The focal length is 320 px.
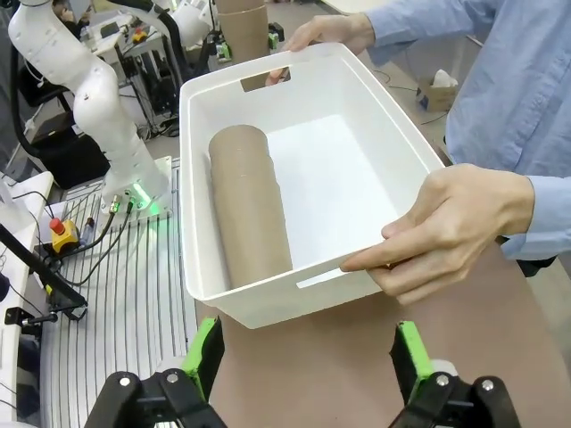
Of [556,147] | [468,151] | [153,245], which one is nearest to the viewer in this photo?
[556,147]

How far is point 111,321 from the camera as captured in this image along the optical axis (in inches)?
26.05

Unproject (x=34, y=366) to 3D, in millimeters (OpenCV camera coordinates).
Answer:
(-652, 367, 583)

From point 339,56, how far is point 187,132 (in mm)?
254

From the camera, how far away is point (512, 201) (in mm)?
203

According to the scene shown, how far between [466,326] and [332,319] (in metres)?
0.227

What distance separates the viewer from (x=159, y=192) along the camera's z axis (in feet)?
2.827

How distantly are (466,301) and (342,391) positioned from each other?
258mm

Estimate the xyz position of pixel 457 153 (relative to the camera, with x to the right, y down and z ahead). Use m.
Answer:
(0.363, -0.152, 0.602)

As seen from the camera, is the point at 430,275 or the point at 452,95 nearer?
the point at 430,275

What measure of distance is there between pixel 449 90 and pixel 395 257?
2.391 meters

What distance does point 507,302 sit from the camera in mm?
461

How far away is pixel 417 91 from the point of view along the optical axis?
2343 millimetres

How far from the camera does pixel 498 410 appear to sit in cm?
6.5

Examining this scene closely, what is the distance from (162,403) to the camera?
8.3cm

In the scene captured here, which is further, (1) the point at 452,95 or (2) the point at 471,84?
(1) the point at 452,95

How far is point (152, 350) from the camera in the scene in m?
0.617
